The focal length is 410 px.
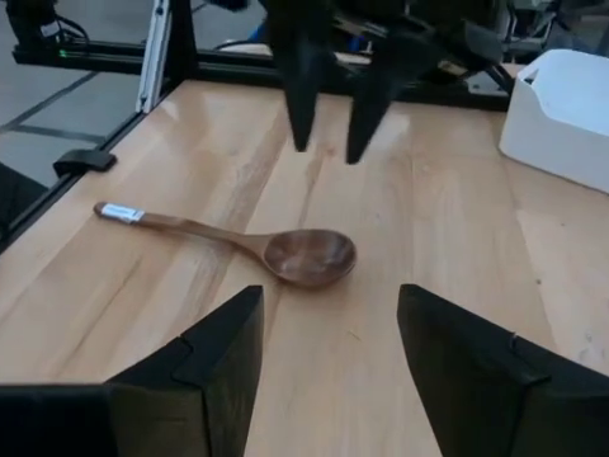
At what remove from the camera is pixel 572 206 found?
0.39 m

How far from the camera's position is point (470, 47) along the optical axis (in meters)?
0.23

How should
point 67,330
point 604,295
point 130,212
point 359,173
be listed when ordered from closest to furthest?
point 67,330
point 604,295
point 130,212
point 359,173

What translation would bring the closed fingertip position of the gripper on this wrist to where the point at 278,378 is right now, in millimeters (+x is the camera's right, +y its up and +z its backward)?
(-23, -73, -142)

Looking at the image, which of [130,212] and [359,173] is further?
[359,173]

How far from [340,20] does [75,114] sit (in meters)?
2.35

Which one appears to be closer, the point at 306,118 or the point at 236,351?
the point at 236,351

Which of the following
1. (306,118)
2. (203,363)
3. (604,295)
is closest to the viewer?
(203,363)

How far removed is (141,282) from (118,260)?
0.03 meters

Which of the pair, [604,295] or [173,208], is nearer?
[604,295]

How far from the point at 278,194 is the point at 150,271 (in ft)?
0.45

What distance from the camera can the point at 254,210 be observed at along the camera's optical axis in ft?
1.22

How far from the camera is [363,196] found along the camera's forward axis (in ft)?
1.29

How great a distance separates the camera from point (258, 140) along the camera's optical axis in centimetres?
46.8

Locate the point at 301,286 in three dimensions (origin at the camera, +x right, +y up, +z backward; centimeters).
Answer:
(-0.3, -4.3, -30.7)

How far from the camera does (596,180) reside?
40.2cm

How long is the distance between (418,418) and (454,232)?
17.3 cm

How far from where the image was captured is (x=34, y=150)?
6.146 feet

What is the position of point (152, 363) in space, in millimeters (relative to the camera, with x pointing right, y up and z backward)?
(-24, -21, -63)

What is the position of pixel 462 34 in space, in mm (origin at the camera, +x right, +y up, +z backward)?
(88, 108, -230)

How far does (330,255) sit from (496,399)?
0.24 meters

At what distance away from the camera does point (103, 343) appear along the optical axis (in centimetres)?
26.4

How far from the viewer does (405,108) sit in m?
0.54

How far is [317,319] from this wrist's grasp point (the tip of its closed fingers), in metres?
0.18

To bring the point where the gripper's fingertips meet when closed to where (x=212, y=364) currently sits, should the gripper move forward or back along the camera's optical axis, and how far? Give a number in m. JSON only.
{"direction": "back", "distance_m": 0.047}

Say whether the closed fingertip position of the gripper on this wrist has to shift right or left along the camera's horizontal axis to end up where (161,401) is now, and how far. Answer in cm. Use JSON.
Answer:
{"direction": "left", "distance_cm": 2.2}

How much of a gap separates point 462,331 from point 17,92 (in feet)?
9.32
